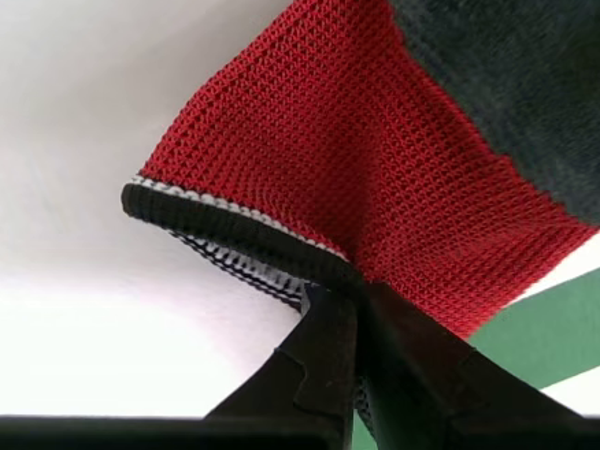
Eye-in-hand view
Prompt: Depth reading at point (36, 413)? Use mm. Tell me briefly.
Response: I'd estimate 127 millimetres.

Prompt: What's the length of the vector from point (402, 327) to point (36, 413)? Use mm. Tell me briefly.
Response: Somewhere around 96 millimetres.

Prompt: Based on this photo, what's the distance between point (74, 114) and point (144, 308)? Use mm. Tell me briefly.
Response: Somewhere around 44 millimetres.

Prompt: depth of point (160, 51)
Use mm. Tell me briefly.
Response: Looks like 101 millimetres.

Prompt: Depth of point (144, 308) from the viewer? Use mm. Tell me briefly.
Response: Maybe 118 millimetres.

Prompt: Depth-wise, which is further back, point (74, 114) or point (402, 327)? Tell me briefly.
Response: Point (74, 114), by depth.

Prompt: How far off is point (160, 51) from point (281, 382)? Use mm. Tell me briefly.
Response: My estimate is 68 millimetres.

